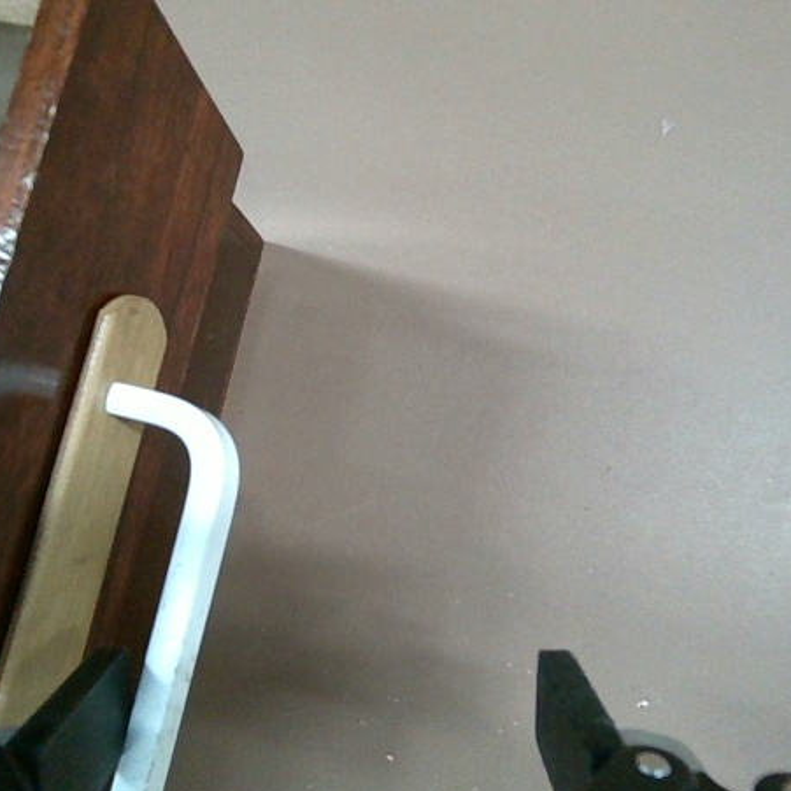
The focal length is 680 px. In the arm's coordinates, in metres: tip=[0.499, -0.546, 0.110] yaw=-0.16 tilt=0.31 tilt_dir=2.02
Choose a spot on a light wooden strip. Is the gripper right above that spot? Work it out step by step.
Light wooden strip: pixel (90, 477)
Where the gripper would land: (407, 624)
Gap right in the picture: about -0.055 m
Gap up in the picture: about 0.050 m
Picture right, in the arm's axes = (cos(yaw), sin(yaw)) = (cos(-0.16), sin(-0.16)) = (0.987, -0.159)
Picture up, in the arm's axes = (-sin(yaw), cos(yaw)) = (0.159, 0.987)
Move = gap right * picture right + gap up * picture up = -0.055 * (0.987, -0.159) + 0.050 * (0.159, 0.987) = (-0.046, 0.058) m
New position = tip + move = (0.499, -0.546) + (-0.046, 0.058) = (0.453, -0.488) m
Distance to move = sqrt((-0.046)^2 + 0.058^2) = 0.074 m
Lined up (within 0.02 m)? 0.074 >= 0.02, so no
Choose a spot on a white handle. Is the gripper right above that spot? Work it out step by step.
White handle: pixel (216, 472)
Where the gripper would land: (407, 624)
Gap right in the picture: about -0.019 m
Gap up in the picture: about 0.050 m
Picture right, in the arm's axes = (cos(yaw), sin(yaw)) = (cos(-0.16), sin(-0.16)) = (0.987, -0.159)
Picture up, in the arm's axes = (-sin(yaw), cos(yaw)) = (0.159, 0.987)
Move = gap right * picture right + gap up * picture up = -0.019 * (0.987, -0.159) + 0.050 * (0.159, 0.987) = (-0.011, 0.052) m
New position = tip + move = (0.499, -0.546) + (-0.011, 0.052) = (0.488, -0.494) m
Distance to move = sqrt((-0.011)^2 + 0.052^2) = 0.053 m
Lined up (within 0.02 m)? 0.053 >= 0.02, so no
